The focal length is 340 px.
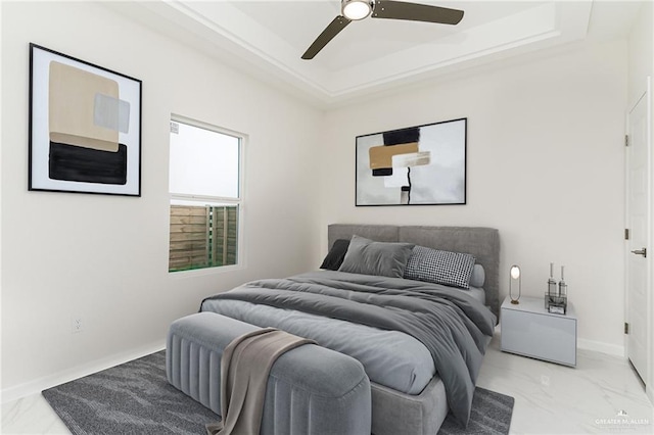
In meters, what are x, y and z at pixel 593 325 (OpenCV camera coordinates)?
(2.31, 0.94, 2.98)

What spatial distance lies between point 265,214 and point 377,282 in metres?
1.71

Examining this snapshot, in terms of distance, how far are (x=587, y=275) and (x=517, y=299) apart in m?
0.64

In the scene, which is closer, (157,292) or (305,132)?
(157,292)

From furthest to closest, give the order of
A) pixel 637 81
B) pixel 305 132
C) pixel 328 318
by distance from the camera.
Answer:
1. pixel 305 132
2. pixel 637 81
3. pixel 328 318

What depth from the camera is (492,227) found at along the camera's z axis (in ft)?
11.4

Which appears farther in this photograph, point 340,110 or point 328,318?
point 340,110

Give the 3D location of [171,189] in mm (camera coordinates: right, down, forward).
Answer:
(-1409, -254, 3100)

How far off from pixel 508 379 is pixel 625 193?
1.83 meters

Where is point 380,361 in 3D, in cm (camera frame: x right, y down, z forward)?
(26, 70, 165)

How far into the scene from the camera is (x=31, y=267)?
2221 millimetres

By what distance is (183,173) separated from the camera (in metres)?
3.22

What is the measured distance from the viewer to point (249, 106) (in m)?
3.72

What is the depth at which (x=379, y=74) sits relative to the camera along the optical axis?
152 inches

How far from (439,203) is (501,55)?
1517 millimetres

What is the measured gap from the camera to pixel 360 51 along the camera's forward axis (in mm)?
3744

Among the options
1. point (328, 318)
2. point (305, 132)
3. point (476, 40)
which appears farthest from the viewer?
point (305, 132)

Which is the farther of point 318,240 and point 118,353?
point 318,240

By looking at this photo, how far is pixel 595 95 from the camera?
2992 mm

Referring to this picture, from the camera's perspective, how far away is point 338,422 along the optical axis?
53.8 inches

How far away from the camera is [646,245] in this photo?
2271mm

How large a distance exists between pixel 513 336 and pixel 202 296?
277cm

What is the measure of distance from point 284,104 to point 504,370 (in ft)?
11.5
